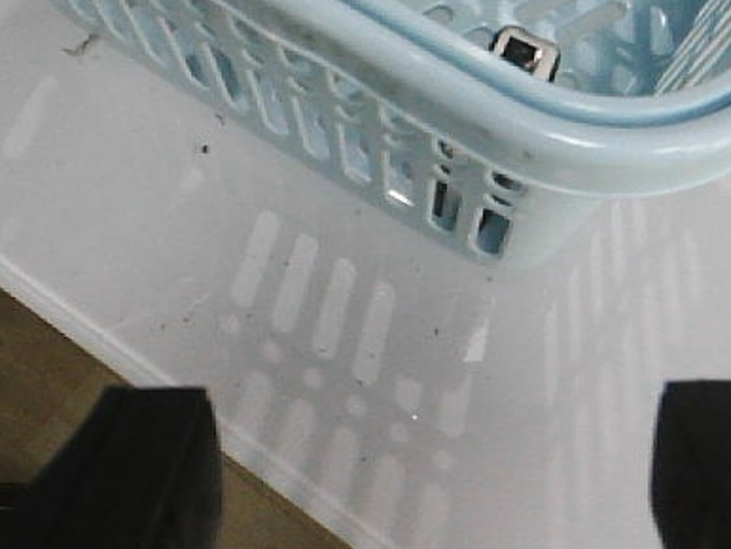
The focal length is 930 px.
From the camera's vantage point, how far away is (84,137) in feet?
1.324

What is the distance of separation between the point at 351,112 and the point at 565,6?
0.166 metres

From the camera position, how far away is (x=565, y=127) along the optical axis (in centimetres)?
19.8

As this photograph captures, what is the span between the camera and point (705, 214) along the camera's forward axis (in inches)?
15.55

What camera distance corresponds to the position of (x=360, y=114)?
297 mm

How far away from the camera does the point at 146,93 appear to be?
410 millimetres

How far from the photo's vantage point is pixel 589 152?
0.653ft

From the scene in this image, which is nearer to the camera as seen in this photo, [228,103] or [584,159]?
[584,159]

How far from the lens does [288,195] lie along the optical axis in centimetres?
39.6

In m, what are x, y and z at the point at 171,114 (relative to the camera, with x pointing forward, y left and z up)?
(0.407, 0.084, 0.070)

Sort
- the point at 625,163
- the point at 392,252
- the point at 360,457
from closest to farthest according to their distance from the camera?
1. the point at 625,163
2. the point at 360,457
3. the point at 392,252

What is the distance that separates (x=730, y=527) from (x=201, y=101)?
351 mm

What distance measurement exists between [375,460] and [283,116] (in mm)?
138

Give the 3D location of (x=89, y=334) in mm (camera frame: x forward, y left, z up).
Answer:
(378, 108, -23)

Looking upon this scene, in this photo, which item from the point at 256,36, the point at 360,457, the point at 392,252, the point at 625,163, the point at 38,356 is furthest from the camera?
the point at 38,356

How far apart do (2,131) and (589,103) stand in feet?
0.949

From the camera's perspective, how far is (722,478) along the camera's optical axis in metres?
0.089

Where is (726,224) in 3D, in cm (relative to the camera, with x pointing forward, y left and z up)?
(39.4, -15.5, 2.1)

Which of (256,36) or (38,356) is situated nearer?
(256,36)

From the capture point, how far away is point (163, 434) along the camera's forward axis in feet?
0.320

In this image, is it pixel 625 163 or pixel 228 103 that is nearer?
pixel 625 163

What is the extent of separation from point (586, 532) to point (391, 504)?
74mm

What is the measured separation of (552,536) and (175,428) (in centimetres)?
28.4
